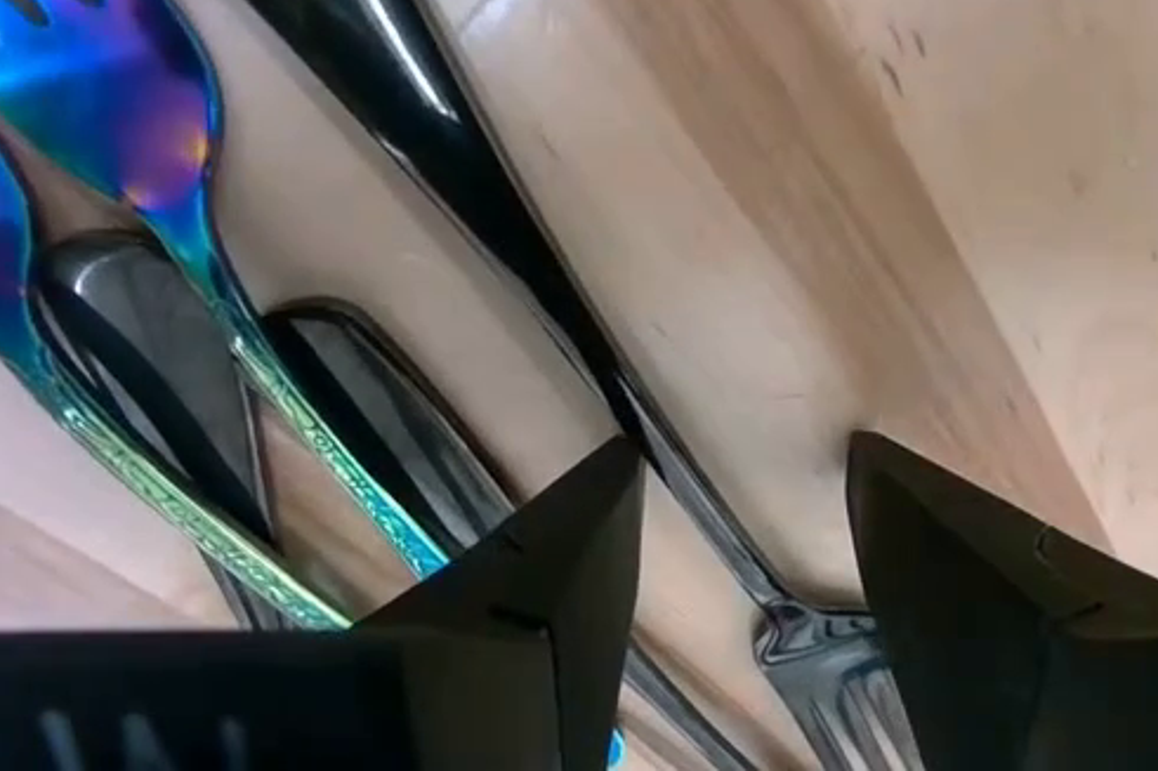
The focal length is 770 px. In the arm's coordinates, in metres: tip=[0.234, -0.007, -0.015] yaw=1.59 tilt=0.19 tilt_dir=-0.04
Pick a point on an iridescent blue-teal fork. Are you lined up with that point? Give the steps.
Iridescent blue-teal fork: at (130, 182)
Spot straight below the gripper: (766, 475)
Offset right in the picture ~ -0.070 m
Offset up in the picture ~ 0.044 m
Picture right, in the arm's axes = (cos(yaw), sin(yaw)) = (cos(1.59), sin(1.59)) = (-0.019, 1.000)
Picture up, in the arm's axes = (-sin(yaw), cos(yaw)) = (-1.000, -0.019)
Move = offset right * picture right + offset up * picture up = -0.070 * (-0.019, 1.000) + 0.044 * (-1.000, -0.019) = (-0.043, -0.071) m
Goal = tip + move = (0.234, -0.007) + (-0.043, -0.071) = (0.191, -0.078) m
Distance to move = sqrt((-0.043)**2 + (-0.071)**2) = 0.083 m
Lined up (within 0.02 m)? 0.083 >= 0.02, so no
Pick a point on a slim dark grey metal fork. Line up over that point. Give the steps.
Slim dark grey metal fork: at (692, 491)
Spot straight below the gripper: (766, 475)
Offset right in the picture ~ -0.011 m
Offset up in the picture ~ -0.003 m
Picture right, in the arm's axes = (cos(yaw), sin(yaw)) = (cos(1.59), sin(1.59)) = (-0.019, 1.000)
Picture up, in the arm's axes = (-sin(yaw), cos(yaw)) = (-1.000, -0.019)
Move = offset right * picture right + offset up * picture up = -0.011 * (-0.019, 1.000) + (-0.003) * (-1.000, -0.019) = (0.003, -0.011) m
Goal = tip + move = (0.234, -0.007) + (0.003, -0.011) = (0.237, -0.018) m
Distance to move = sqrt(0.003**2 + (-0.011)**2) = 0.011 m
Lined up already (within 0.02 m)? 0.011 < 0.02, so yes
